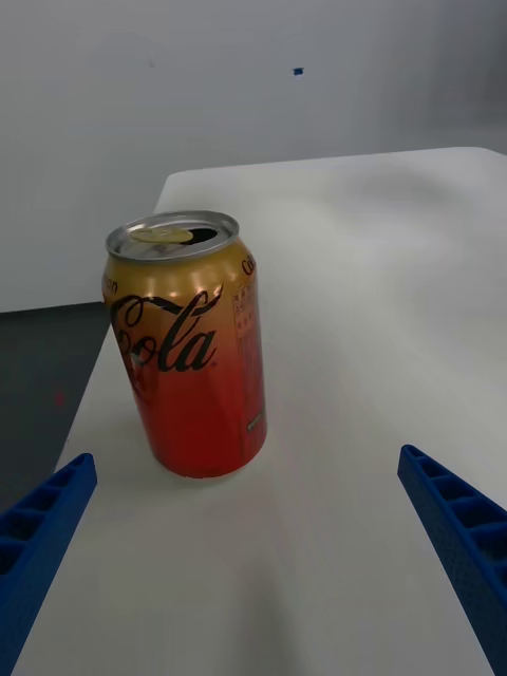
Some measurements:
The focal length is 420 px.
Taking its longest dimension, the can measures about thirteen centimetres.
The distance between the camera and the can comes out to fifteen centimetres.
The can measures six centimetres across.
